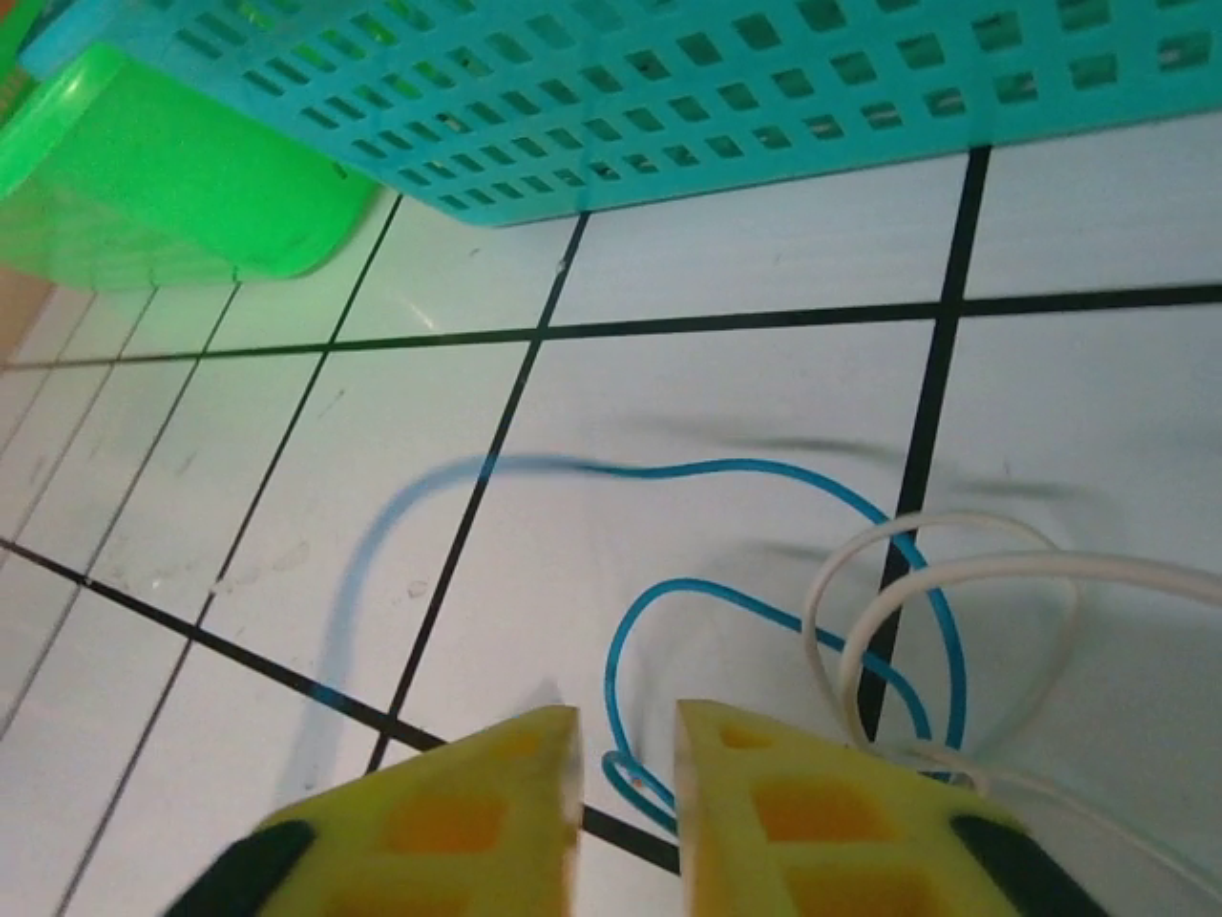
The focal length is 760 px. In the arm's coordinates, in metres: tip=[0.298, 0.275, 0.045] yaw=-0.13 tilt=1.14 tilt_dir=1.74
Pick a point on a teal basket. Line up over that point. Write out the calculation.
Teal basket: at (764, 96)
Going straight down, the gripper lands at: (744, 787)
Error right in the image ≈ 0.035 m
Error up in the image ≈ 0.104 m
Image right, in the arm's axes = (cos(yaw), sin(yaw)) = (cos(-0.13), sin(-0.13)) = (0.992, -0.130)
Image up, in the arm's axes = (-sin(yaw), cos(yaw)) = (0.130, 0.992)
Move = error right × image right + error up × image up = 0.035 × (0.992, -0.130) + 0.104 × (0.130, 0.992) = (0.048, 0.099) m
Goal = tip + move = (0.298, 0.275) + (0.048, 0.099) = (0.346, 0.374) m
Distance to move = √(0.048² + 0.099²) = 0.110 m
Lined up to begin with (within 0.02 m)? 0.110 ≥ 0.02, so no
